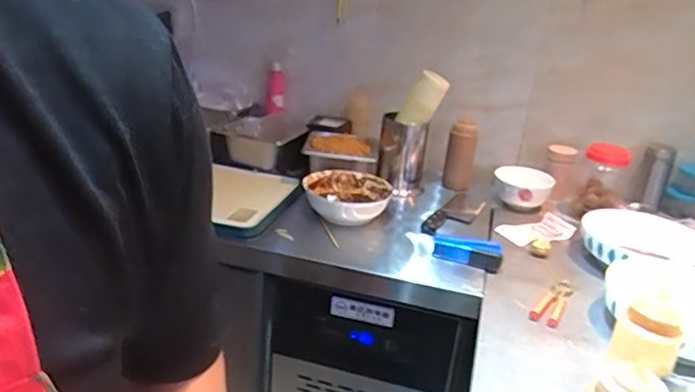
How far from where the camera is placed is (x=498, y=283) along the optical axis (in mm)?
977

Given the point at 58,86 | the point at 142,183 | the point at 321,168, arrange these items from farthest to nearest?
the point at 321,168, the point at 142,183, the point at 58,86

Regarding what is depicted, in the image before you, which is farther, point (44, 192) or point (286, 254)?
point (286, 254)

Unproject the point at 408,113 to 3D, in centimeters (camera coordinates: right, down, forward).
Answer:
(13.1, -17.8, 124.8)

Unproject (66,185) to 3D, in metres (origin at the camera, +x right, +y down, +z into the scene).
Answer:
(-0.101, -0.004, 0.209)

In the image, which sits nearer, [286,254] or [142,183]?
[142,183]

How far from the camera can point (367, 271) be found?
988mm

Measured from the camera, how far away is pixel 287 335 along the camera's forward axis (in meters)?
1.070

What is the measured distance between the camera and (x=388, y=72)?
144.5 cm

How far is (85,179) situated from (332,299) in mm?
818

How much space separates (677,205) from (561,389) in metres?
0.833

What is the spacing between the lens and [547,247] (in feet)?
3.529

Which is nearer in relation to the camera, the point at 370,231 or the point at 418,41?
the point at 370,231

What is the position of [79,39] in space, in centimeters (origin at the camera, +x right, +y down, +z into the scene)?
(-9.7, -5.6, 20.9)

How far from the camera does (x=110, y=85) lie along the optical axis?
0.707 feet

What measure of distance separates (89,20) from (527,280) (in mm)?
918

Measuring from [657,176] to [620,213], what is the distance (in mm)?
214

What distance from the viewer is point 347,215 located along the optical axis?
112.1 cm

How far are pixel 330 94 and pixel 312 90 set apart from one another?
47 millimetres

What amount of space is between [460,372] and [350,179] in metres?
0.446

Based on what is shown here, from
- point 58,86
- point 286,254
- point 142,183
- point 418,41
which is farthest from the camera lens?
point 418,41

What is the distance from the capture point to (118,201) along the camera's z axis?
0.224m

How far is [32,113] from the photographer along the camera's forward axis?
0.652ft
